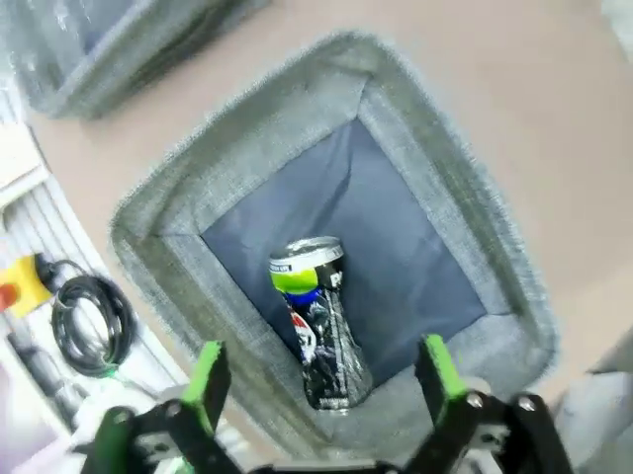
The black can at x=319, y=321 — depth?
A) 25.6 centimetres B) 68.5 centimetres C) 41.9 centimetres
-> A
The Can basket at x=435, y=148 — depth?
A) 23.4 centimetres B) 2.8 centimetres C) 11.5 centimetres D) 5.7 centimetres
-> A
The spot at pixel x=42, y=137 — depth?
A) 6.7 centimetres B) 27.9 centimetres C) 17.3 centimetres D) 10.8 centimetres
-> B
The spot at pixel x=518, y=310 — depth?
A) 18.6 centimetres B) 26.3 centimetres
-> B
